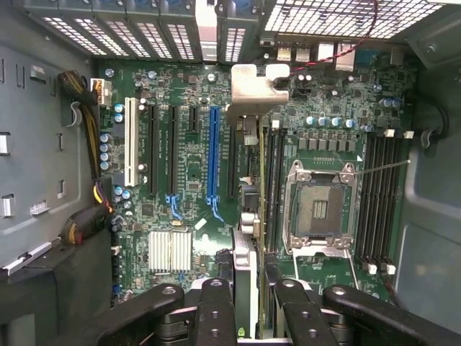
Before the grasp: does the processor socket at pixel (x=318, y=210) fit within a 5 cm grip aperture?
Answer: No.
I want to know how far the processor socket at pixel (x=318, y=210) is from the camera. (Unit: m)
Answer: Its depth is about 0.303 m.
